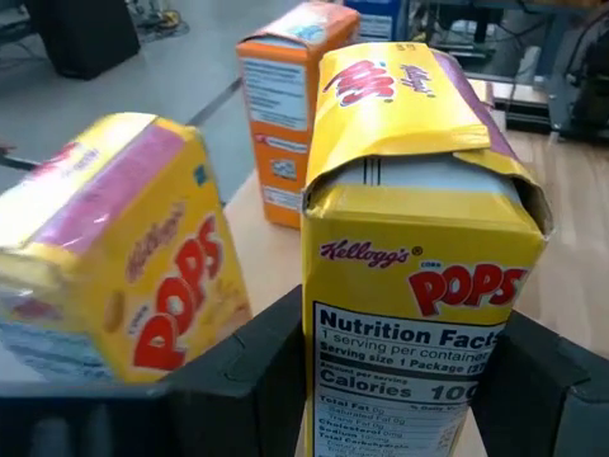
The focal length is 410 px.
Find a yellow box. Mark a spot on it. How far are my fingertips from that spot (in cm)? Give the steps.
Where the fingertips would meet: pixel (388, 303), depth: about 11.0 cm
Yellow box: pixel (428, 224), depth: about 6.0 cm
Forward = object depth - fingertip depth = 6.0 - 11.0 = -5.0 cm
Right of the fingertips: about 0.1 cm
Down from the fingertips: about -2.0 cm
Distance = sqrt(forward^2 + right^2 + down^2) = sqrt((-5.0)^2 + 0.1^2 + (-2.0)^2) = 5.4 cm
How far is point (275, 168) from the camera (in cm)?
24.8
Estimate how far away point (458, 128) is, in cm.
6.4
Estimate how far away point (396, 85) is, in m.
0.076
